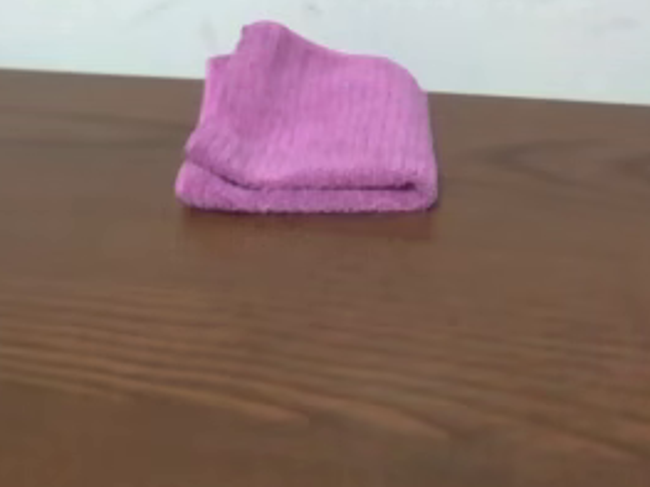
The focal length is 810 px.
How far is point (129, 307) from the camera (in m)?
0.401
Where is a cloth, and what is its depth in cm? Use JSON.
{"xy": [310, 132], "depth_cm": 49.4}
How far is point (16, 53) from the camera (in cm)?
69.4
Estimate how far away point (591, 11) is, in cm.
59.6
